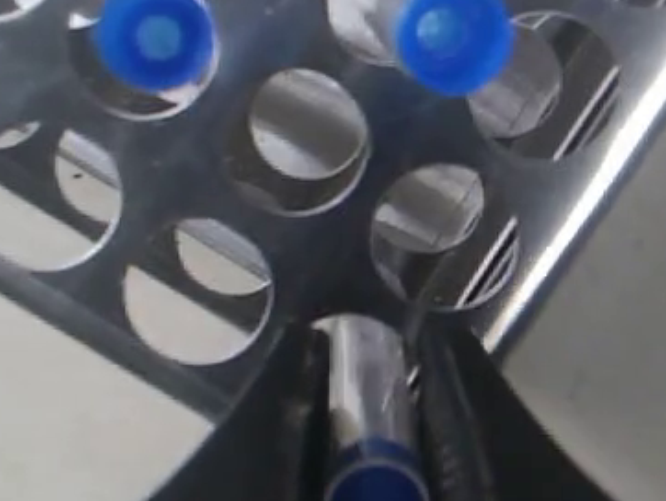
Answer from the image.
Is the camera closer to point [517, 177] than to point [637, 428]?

Yes

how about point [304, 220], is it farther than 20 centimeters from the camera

No

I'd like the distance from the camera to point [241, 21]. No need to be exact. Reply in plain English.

Around 13 centimeters.

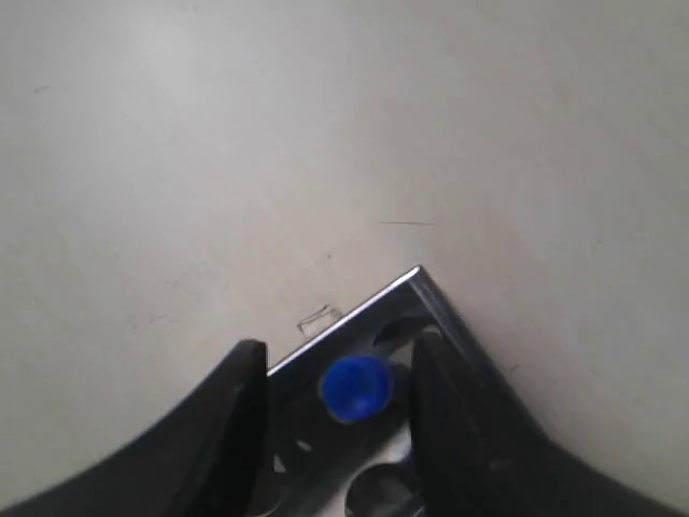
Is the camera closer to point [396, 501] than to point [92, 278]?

Yes

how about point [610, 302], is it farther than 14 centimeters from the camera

Yes

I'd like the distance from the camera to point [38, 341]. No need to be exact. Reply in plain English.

Around 24 centimeters.

